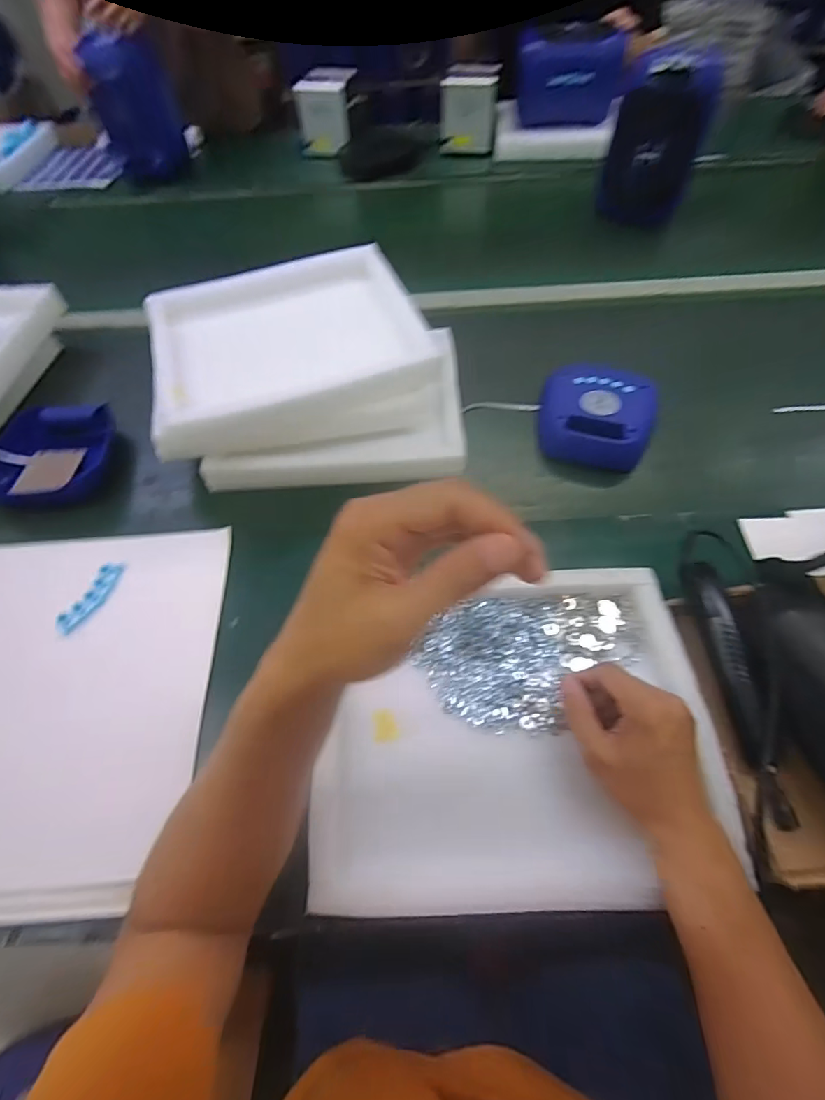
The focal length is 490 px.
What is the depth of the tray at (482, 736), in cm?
47.0
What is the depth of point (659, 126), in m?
0.922
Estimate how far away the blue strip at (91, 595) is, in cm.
58.9
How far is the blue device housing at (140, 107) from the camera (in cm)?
117.4
